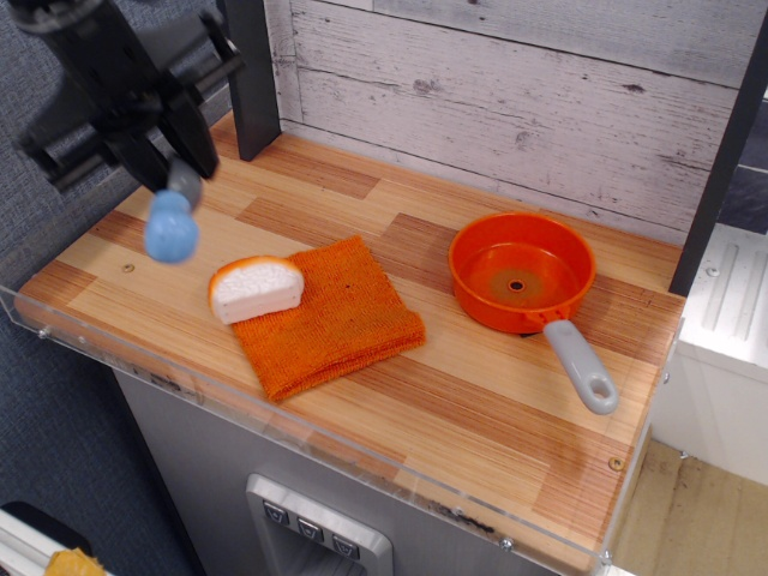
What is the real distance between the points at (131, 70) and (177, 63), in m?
0.021
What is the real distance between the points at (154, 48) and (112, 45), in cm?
3.2
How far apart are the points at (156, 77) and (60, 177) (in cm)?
6.1
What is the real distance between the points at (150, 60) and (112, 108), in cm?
2.6
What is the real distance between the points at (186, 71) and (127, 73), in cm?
3.9
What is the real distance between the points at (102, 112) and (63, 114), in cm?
1.9
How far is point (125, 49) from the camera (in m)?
0.294
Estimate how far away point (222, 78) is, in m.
0.339
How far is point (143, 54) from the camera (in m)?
0.301
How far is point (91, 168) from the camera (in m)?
0.326
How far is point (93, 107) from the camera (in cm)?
30.8
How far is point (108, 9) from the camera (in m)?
0.279
